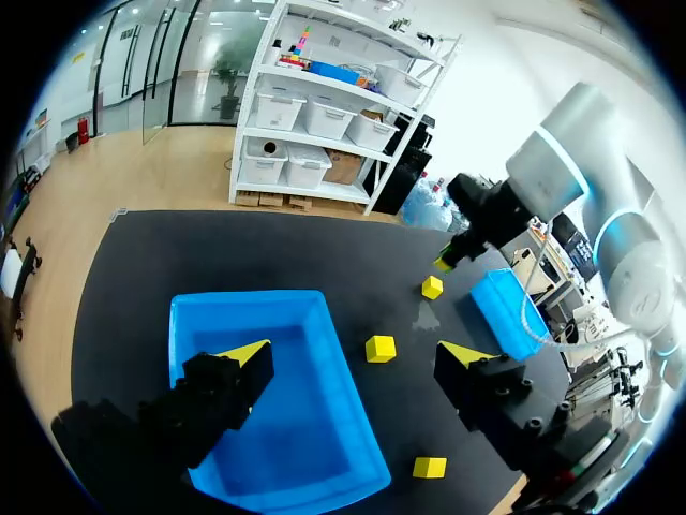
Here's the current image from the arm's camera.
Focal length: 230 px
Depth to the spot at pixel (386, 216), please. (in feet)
6.6 ft
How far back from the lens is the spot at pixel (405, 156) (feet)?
5.3 ft
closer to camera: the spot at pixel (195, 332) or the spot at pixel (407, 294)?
the spot at pixel (195, 332)
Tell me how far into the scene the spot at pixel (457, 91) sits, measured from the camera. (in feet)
5.7 ft
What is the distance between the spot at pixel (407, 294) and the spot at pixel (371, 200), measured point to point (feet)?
4.9 ft
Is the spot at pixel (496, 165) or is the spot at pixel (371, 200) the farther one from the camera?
the spot at pixel (496, 165)
